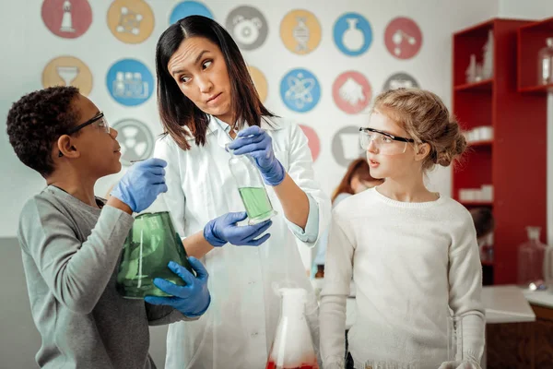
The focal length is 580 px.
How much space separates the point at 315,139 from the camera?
4051mm

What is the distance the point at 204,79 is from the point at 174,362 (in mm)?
709

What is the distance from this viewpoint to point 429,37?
14.2ft

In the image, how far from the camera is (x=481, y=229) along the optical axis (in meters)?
3.30

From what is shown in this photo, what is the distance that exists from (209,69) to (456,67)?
331 cm

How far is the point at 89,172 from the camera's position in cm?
117

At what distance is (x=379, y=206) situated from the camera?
53.9 inches

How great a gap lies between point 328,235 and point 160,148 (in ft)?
1.61

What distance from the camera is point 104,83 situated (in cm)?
356

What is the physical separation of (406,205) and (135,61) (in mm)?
2688

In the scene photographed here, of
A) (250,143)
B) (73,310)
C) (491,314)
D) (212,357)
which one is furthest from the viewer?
(491,314)

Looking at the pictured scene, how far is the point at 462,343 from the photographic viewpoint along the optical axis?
1.19 meters

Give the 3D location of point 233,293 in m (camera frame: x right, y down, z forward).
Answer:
(-0.11, 0.28, 1.49)

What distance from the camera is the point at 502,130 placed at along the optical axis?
384cm

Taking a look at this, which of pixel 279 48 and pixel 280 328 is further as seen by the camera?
pixel 279 48

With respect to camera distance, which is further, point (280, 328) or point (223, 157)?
point (223, 157)

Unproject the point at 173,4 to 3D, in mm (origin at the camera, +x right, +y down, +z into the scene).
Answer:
(-657, -1153, 3695)

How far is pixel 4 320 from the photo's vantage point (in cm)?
252

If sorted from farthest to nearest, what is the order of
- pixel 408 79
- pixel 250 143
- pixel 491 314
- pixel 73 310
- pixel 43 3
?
1. pixel 408 79
2. pixel 43 3
3. pixel 491 314
4. pixel 250 143
5. pixel 73 310

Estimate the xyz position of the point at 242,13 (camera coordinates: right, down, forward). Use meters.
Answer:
(-0.22, -1.14, 3.86)

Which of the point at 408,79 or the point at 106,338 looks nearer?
the point at 106,338

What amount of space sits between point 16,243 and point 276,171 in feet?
7.13

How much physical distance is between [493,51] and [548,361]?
1.97 m
